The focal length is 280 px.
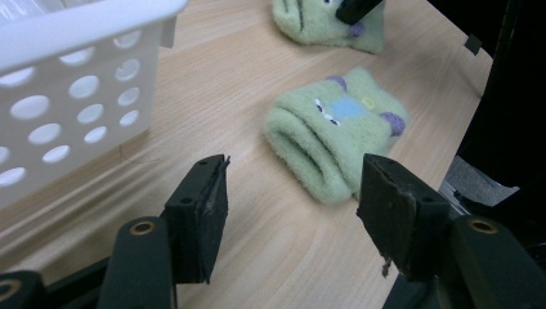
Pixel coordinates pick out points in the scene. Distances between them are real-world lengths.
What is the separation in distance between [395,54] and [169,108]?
0.237 metres

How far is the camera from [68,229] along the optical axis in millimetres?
112

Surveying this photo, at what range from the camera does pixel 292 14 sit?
220mm

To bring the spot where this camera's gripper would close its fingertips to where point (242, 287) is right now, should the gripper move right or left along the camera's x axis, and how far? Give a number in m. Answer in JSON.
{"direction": "left", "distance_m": 0.023}

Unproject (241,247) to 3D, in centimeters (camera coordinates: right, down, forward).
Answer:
(-1.5, 4.5, 13.4)

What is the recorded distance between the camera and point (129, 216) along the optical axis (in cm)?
12.3

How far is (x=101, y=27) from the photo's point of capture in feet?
0.209

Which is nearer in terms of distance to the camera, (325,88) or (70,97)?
(70,97)

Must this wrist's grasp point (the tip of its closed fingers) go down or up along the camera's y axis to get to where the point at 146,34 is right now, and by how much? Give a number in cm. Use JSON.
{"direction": "up", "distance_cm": 4.6}

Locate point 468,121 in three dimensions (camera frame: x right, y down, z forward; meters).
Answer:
(0.196, -0.033, 0.279)

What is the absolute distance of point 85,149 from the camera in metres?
0.116

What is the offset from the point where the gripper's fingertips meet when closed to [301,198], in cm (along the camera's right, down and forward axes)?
(0.7, 1.8, 4.7)

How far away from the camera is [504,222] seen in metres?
0.366

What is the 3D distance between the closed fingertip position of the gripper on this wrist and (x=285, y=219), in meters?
0.046

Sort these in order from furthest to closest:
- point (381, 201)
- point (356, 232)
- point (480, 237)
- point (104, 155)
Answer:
point (356, 232)
point (104, 155)
point (381, 201)
point (480, 237)

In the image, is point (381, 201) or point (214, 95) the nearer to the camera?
point (381, 201)

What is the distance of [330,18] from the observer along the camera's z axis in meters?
0.228

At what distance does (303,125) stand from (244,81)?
60mm

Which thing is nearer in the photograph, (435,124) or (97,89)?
(97,89)

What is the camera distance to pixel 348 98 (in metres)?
0.185

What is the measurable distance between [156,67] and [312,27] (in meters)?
0.156

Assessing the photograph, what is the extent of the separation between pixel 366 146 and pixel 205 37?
0.429ft

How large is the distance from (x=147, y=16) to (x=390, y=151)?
18.7 centimetres

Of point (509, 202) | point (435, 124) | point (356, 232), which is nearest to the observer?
point (356, 232)

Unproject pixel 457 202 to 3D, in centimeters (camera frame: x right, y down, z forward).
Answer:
(72.5, 18.9, 109.0)

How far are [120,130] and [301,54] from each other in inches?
6.07

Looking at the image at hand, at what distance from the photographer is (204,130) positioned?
158mm
